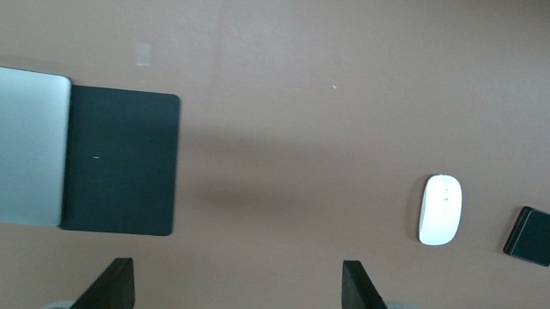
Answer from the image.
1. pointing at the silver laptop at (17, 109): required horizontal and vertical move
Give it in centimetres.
left 31.1 cm, up 6.8 cm
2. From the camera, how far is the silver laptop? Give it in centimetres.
around 46.3 cm
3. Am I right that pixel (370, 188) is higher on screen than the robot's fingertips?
yes
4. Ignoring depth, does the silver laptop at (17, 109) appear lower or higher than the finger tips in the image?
higher
